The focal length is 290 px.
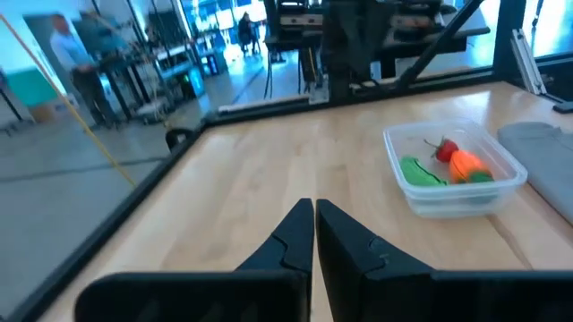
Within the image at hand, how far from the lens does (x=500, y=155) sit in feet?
1.064

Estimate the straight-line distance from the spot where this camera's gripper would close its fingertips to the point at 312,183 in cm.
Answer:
33.0

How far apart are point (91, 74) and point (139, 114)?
30.56 inches

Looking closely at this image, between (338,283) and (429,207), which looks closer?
(338,283)

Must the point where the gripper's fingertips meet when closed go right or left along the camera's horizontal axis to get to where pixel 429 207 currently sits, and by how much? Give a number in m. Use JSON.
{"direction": "right", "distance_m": 0.145}

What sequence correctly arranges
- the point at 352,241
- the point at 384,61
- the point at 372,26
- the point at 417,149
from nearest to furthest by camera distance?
the point at 352,241 → the point at 372,26 → the point at 417,149 → the point at 384,61

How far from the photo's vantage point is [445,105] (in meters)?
0.594

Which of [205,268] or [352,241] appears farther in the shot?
[205,268]

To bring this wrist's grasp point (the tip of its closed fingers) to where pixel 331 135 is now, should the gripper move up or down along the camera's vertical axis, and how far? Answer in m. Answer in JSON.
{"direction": "up", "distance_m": 0.075}

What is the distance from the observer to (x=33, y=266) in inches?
70.58

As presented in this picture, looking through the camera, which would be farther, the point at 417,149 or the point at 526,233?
the point at 417,149

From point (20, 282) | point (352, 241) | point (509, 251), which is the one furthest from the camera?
point (20, 282)

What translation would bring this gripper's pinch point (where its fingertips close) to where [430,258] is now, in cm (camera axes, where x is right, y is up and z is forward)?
(12.7, -7.3, 17.0)

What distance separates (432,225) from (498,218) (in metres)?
0.067

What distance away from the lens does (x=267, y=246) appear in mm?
69

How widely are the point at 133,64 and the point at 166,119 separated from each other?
0.981m

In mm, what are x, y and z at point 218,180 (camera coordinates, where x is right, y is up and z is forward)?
(-125, -29, 513)

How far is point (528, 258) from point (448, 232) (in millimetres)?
67

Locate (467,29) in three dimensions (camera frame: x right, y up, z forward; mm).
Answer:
(522, 393, 836)

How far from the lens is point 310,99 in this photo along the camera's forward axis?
754 millimetres

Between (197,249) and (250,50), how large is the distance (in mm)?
4900

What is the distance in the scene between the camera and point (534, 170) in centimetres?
33.6

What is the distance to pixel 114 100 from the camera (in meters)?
4.186

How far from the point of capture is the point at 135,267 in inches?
13.91

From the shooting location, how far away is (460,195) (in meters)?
0.300

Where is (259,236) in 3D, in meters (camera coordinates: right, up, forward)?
(-0.037, -0.090, 0.358)

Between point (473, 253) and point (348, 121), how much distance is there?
0.395m
